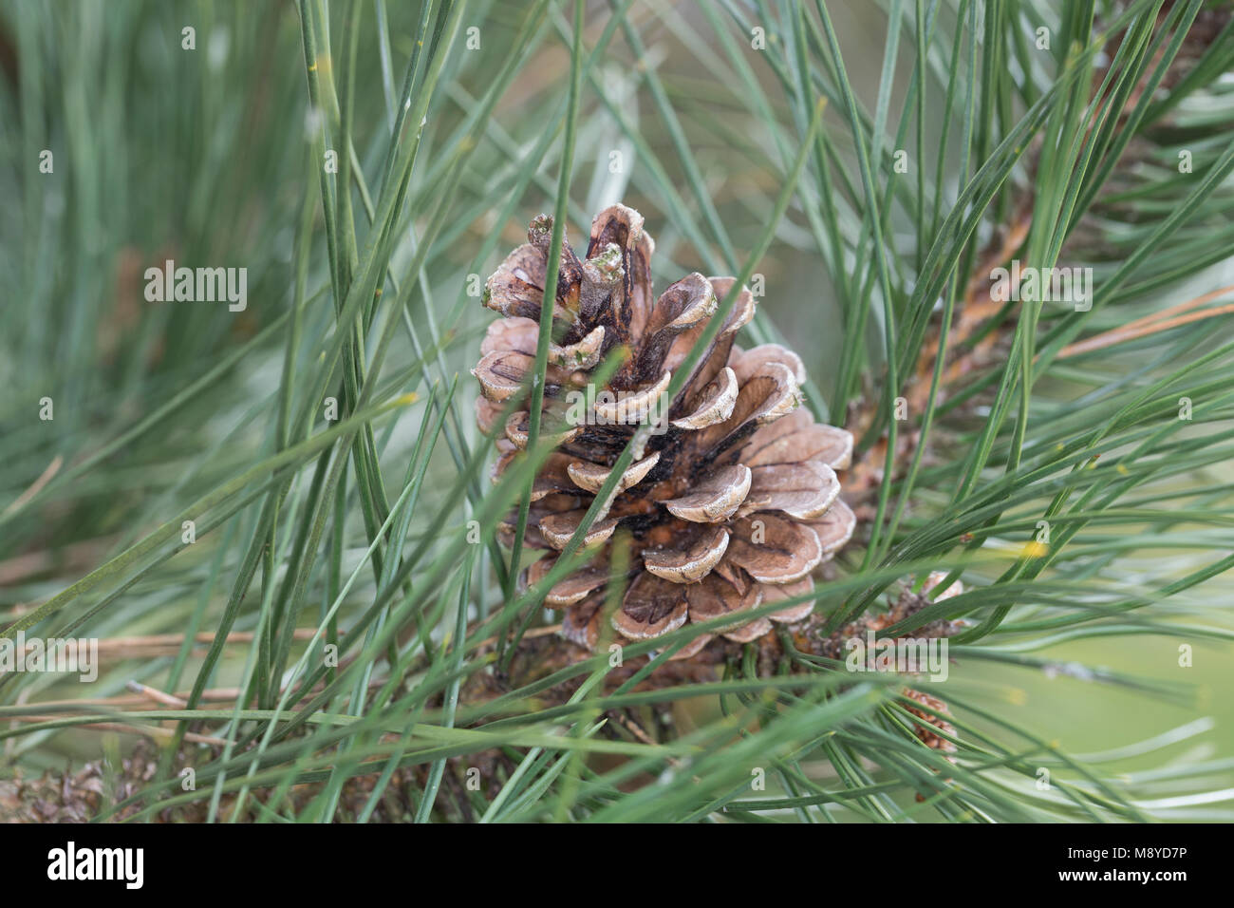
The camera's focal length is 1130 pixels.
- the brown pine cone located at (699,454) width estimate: 0.05m
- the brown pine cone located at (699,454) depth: 0.16m
